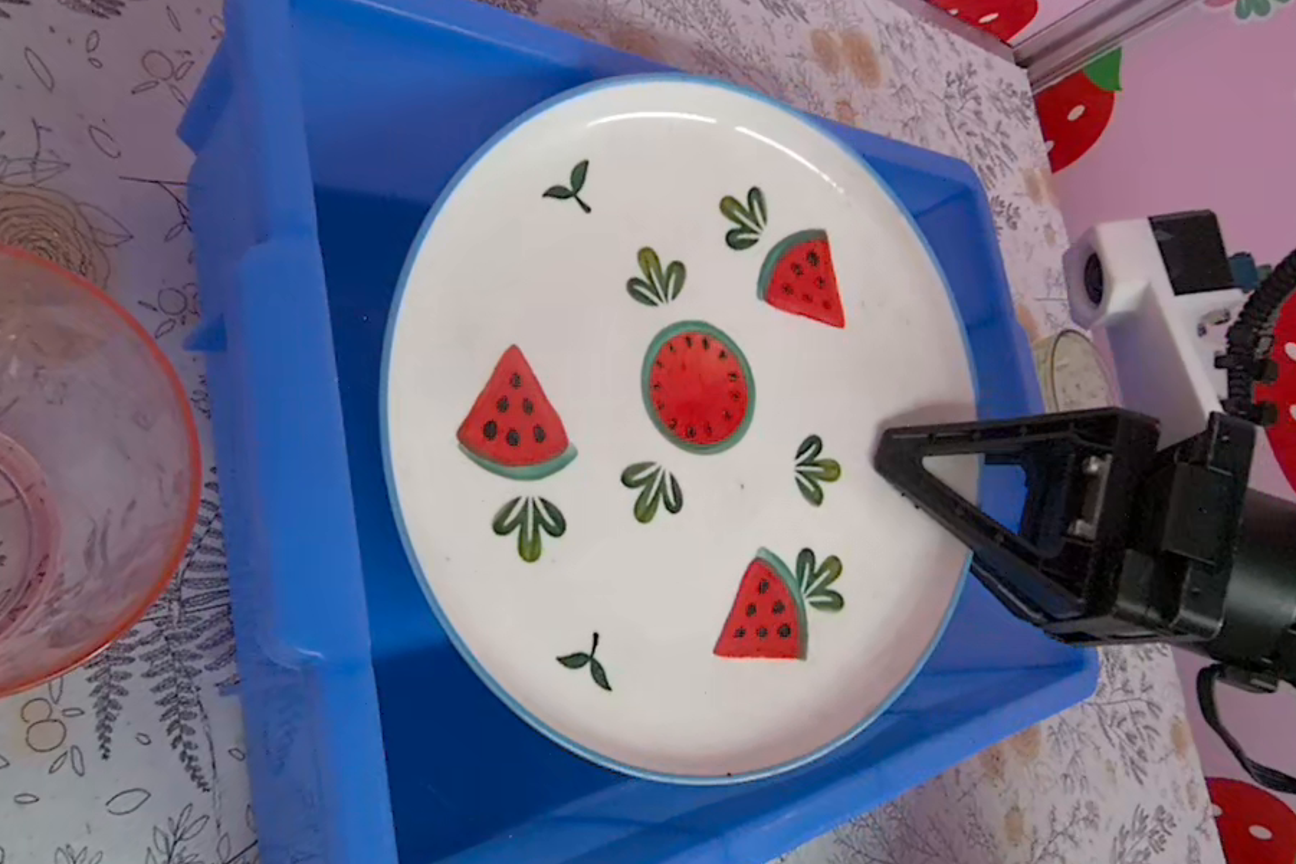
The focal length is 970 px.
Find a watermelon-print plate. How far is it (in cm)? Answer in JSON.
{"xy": [676, 318], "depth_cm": 31.6}
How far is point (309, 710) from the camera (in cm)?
21.0
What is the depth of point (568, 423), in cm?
29.5
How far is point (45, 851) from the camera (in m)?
0.250
